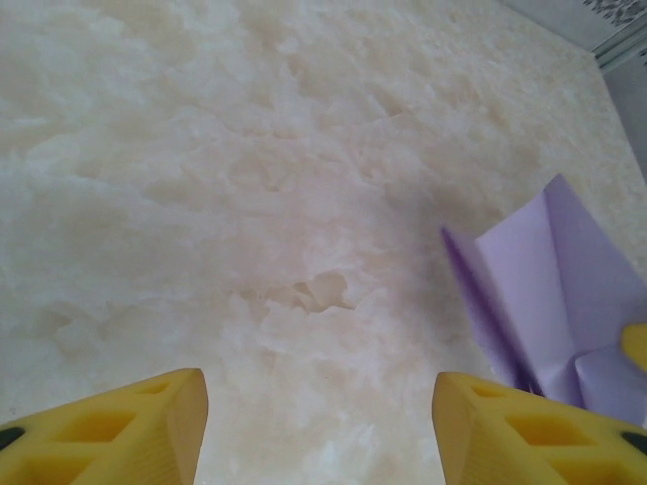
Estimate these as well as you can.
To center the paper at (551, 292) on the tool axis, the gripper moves 139 mm to the right and 57 mm down.
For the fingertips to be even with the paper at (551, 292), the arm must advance 132 mm.
